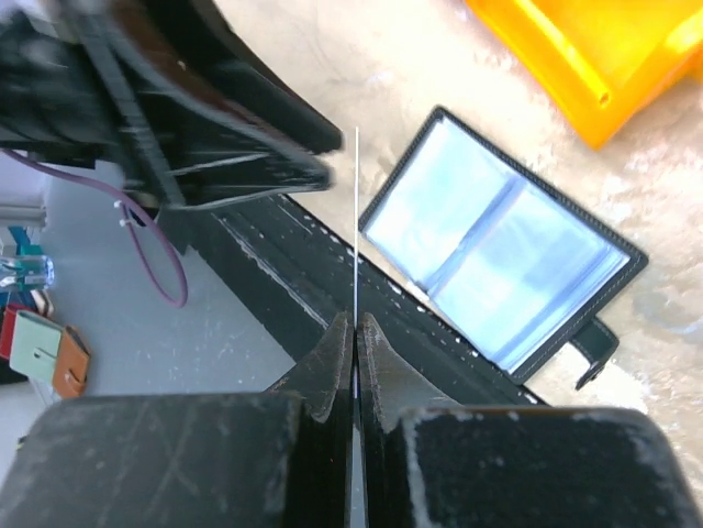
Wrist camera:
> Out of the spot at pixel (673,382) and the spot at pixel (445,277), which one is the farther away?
The spot at pixel (445,277), it's more distant.
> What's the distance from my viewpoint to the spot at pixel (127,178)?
The camera is 19.6 centimeters from the spot at pixel (127,178).
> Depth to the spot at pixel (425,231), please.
28.6 centimeters, roughly.
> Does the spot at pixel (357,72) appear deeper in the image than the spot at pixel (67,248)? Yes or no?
No
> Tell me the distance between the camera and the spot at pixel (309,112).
Its depth is about 22.0 centimeters.
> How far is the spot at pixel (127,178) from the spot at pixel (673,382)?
28.6 centimeters
